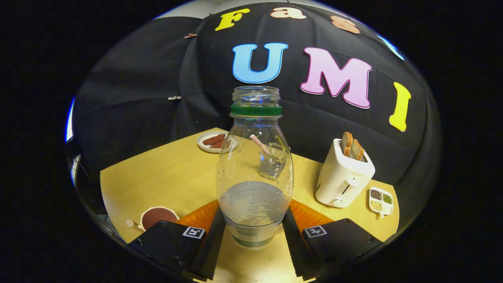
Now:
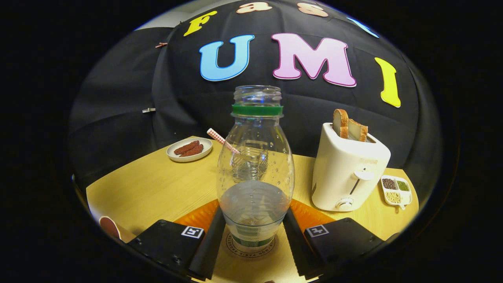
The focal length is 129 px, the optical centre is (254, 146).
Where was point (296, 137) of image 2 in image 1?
[310, 144]
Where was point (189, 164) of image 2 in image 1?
[217, 155]
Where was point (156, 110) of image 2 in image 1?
[181, 99]
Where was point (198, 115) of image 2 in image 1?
[222, 108]
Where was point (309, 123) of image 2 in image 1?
[324, 134]
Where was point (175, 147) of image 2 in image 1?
[203, 137]
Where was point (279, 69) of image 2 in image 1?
[306, 83]
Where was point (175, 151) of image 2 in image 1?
[204, 142]
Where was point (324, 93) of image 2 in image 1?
[340, 110]
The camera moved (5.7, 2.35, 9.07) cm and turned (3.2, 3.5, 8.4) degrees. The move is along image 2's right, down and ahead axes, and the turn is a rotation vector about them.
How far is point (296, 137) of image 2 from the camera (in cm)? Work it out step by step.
Same point in image 1: (310, 144)
Lens distortion: small
With the camera's turn undone = (310, 144) rotated by (-3.2, -3.5, -8.4) degrees = (300, 144)
Shift in y = 144 - 137 = 7 px, too small to triangulate
Depth by eye ~ 49.9 cm
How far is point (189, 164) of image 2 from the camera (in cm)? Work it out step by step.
Same point in image 1: (217, 155)
Lens distortion: too large to triangulate
Depth by eye ~ 41.6 cm
